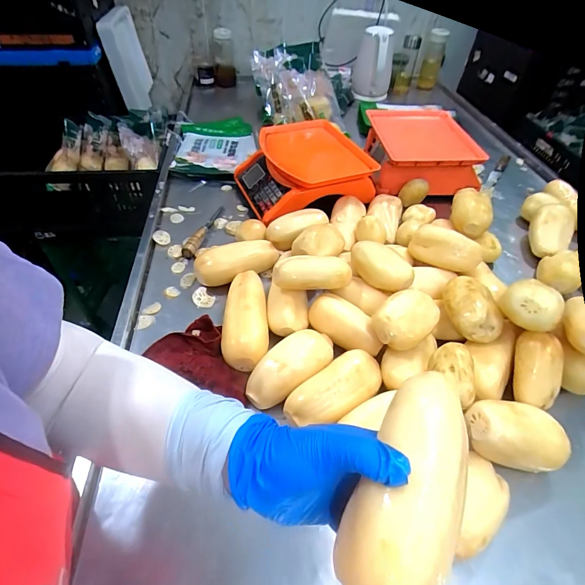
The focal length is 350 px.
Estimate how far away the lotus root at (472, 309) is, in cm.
56.8
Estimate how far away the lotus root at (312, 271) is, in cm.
60.3
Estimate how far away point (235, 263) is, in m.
0.659
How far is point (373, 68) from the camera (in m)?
1.302
